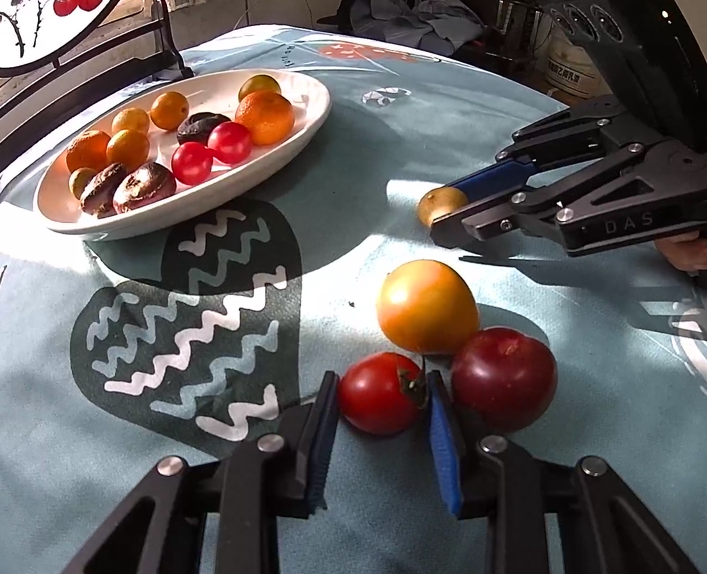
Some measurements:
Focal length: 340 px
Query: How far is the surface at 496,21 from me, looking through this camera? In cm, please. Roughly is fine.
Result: It's 94 cm away.
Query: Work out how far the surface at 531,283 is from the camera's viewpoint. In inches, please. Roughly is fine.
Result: That's 6 in.
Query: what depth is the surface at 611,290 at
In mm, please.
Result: It's 154 mm away.
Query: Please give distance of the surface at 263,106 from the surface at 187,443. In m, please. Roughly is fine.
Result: roughly 0.21 m
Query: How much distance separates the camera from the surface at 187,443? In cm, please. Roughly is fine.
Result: 11 cm or so.
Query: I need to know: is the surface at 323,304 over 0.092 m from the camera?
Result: yes
